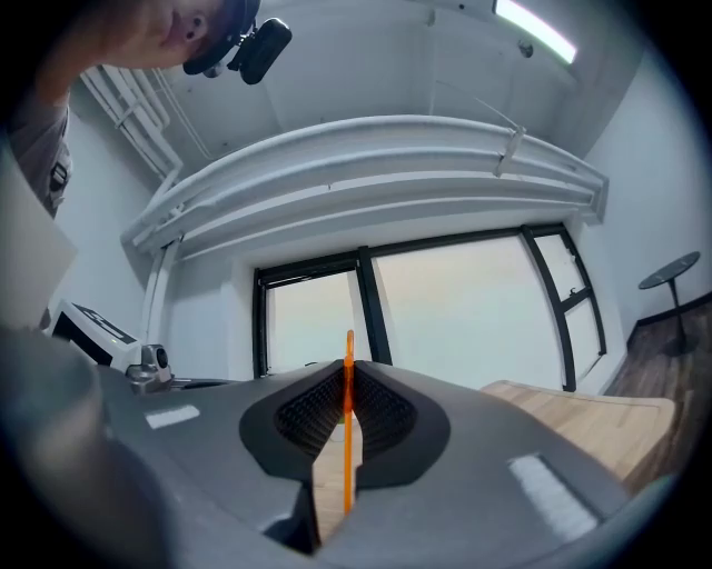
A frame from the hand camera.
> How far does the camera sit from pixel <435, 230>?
Around 1155mm.
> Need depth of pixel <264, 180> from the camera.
Around 785mm.
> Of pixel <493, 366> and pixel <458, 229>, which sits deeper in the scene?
Pixel <458, 229>.
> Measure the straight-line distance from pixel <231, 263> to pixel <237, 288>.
Around 177mm.
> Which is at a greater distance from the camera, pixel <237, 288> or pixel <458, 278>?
Pixel <458, 278>.
